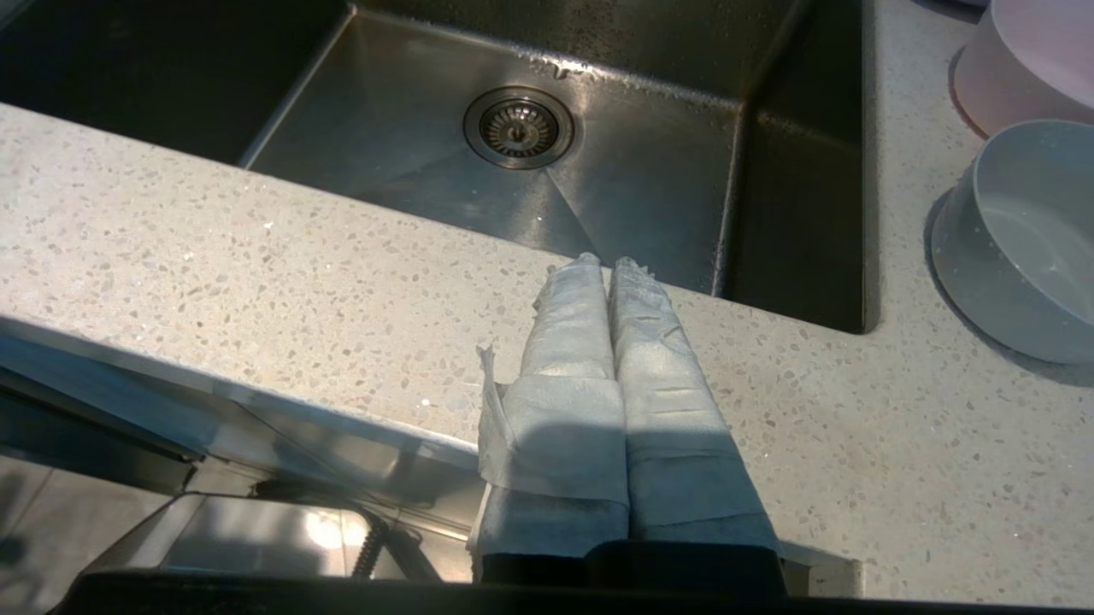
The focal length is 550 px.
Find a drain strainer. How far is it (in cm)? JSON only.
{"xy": [518, 125], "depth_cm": 58.9}
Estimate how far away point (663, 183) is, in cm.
56.1
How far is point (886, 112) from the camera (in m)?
0.345
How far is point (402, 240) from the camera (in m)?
0.259
